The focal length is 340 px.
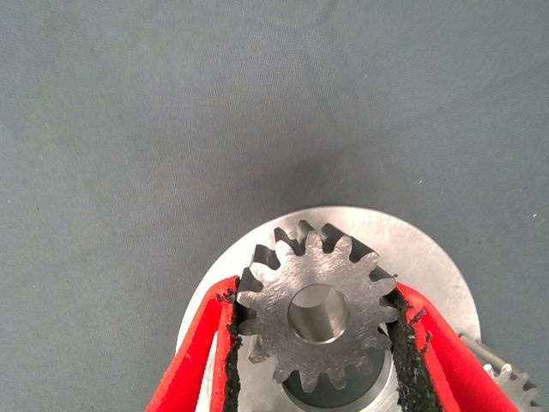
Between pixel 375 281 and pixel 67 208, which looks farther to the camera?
pixel 67 208

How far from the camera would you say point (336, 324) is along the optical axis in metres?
0.087

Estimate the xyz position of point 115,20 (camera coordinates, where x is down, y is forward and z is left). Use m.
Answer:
(-0.079, 0.138, 0.069)

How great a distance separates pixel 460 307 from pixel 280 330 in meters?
0.119

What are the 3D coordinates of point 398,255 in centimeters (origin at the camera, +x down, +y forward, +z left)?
(2.1, 15.6, -5.5)

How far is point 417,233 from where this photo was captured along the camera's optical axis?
156mm

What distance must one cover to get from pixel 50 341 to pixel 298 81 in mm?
157

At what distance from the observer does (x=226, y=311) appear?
0.262 ft

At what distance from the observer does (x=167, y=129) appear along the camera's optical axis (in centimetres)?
14.3

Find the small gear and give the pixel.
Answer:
(316, 318)

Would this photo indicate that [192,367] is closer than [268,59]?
Yes

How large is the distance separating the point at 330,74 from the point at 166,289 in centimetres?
12.1

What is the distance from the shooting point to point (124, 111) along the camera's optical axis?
0.461ft

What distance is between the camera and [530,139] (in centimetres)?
16.3

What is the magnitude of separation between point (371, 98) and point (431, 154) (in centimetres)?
3.9

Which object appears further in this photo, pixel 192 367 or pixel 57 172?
pixel 57 172

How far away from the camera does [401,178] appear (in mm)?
157

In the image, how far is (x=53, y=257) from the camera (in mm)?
141
